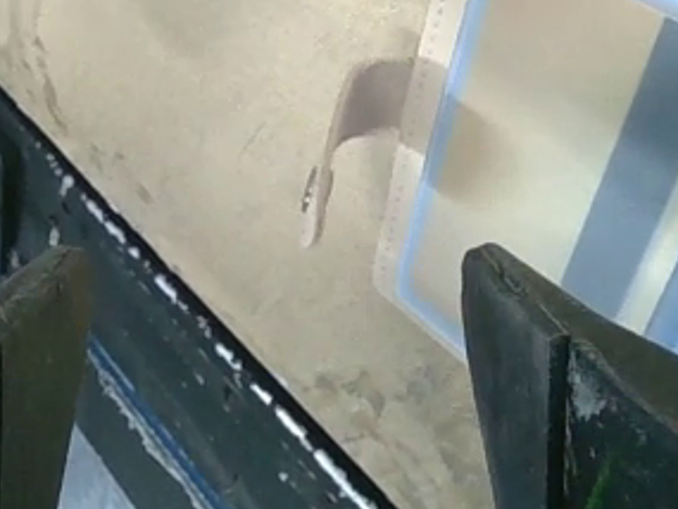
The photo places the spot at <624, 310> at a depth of 7.5 in.
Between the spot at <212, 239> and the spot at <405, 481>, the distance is 3.8 in.
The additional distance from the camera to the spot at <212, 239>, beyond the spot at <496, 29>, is 4.2 in.
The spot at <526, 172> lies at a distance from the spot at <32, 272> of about 4.3 in.
